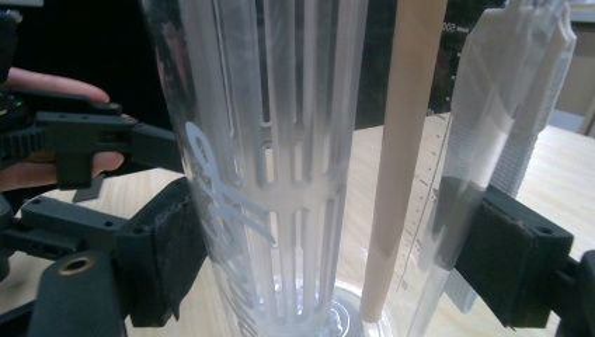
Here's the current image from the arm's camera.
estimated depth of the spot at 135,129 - 7 inches
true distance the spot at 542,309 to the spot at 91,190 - 13 inches
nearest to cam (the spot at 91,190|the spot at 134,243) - the spot at 134,243
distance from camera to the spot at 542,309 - 3 inches
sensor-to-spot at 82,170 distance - 7 inches
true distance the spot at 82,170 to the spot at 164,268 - 6 inches
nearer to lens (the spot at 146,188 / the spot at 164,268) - the spot at 164,268
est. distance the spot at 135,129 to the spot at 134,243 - 5 inches
